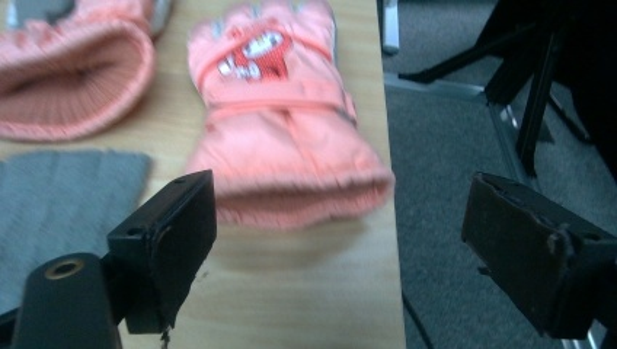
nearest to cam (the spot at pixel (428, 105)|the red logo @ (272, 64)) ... red logo @ (272, 64)
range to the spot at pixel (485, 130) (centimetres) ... 112.8
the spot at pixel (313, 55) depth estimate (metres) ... 0.180
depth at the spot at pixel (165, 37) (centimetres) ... 25.5
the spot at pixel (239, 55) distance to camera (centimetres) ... 19.3
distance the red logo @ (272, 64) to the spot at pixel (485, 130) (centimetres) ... 115.7
